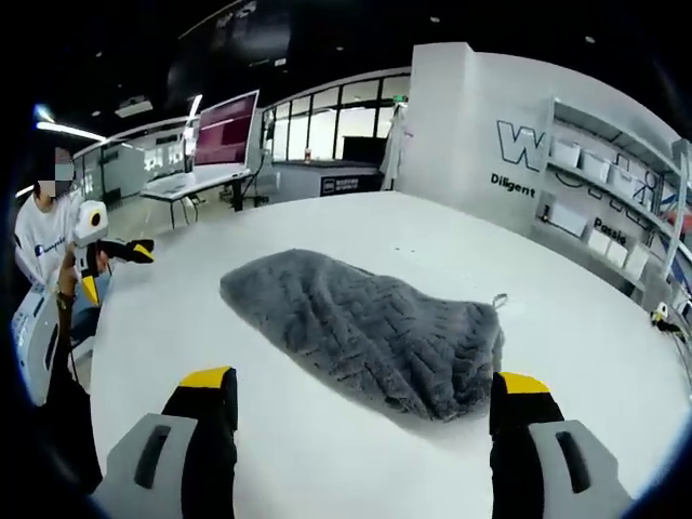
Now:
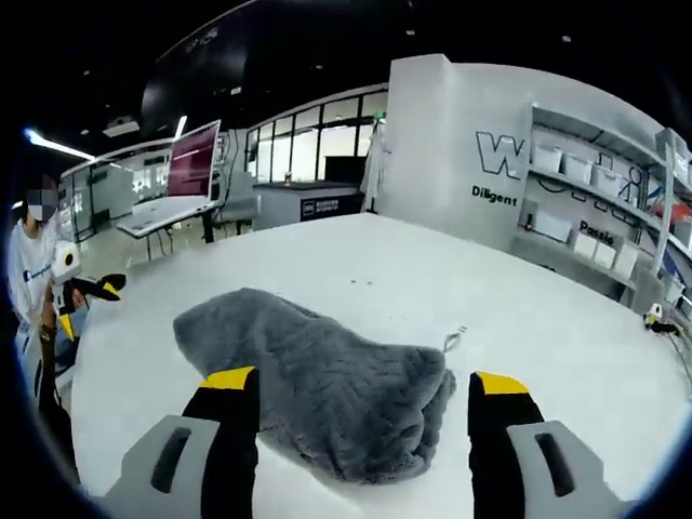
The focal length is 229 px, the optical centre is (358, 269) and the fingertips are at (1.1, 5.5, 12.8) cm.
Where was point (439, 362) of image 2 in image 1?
[494, 316]
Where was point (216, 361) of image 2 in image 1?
[278, 316]
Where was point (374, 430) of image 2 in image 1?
[454, 369]
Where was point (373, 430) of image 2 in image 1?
[453, 369]
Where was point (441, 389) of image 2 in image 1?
[497, 340]
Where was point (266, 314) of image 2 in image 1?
[326, 271]
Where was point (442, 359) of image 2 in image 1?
[496, 314]
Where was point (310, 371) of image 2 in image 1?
[385, 320]
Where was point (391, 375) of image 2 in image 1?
[460, 323]
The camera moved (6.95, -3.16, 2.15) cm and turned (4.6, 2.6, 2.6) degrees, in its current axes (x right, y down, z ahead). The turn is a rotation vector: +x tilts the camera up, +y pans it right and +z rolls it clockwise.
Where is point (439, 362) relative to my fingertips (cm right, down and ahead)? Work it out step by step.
In image 1: (494, 316)
Lens distortion: too large to triangulate
Estimated depth ≈ 21.9 cm
Right of the camera ≈ 8.7 cm
Down from the camera ≈ 10.0 cm
Offset = (right, down, depth) − fingertips = (8.7, 10.0, 21.9) − (1.1, 5.5, 12.8) = (7.6, 4.5, 9.1) cm
Is that point where the fingertips would close? no
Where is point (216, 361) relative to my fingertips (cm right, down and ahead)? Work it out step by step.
In image 1: (278, 316)
Lens distortion: too large to triangulate
Estimated depth ≈ 22.1 cm
Right of the camera ≈ -17.1 cm
Down from the camera ≈ 11.1 cm
Offset = (right, down, depth) − fingertips = (-17.1, 11.1, 22.1) − (1.1, 5.5, 12.8) = (-18.2, 5.6, 9.3) cm
Is that point where the fingertips would close? no
